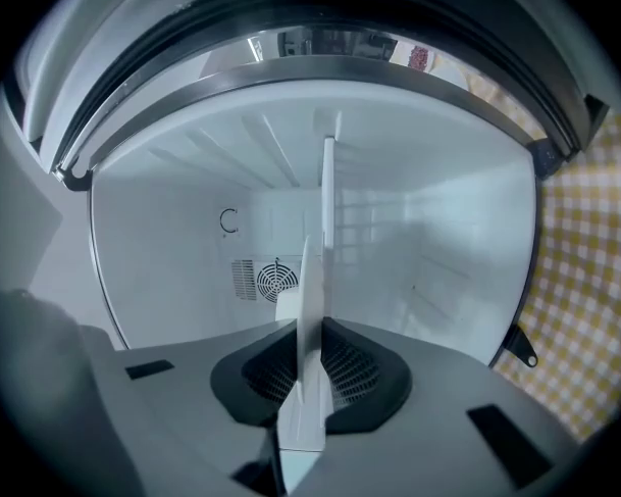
the spot at pixel x=418, y=257 camera distance: 23.1 centimetres
real distance the spot at pixel x=273, y=257 to the spot at pixel x=189, y=212: 16.5 centimetres
true distance the spot at pixel x=314, y=238 to the spot at pixel x=262, y=215: 10.2 centimetres
the spot at pixel x=273, y=257 depth (from camera): 28.1 centimetres
spatial distance the spot at pixel x=383, y=119 to the spot at pixel x=213, y=301: 36.3 centimetres
depth of the spot at pixel x=262, y=215: 26.7 centimetres
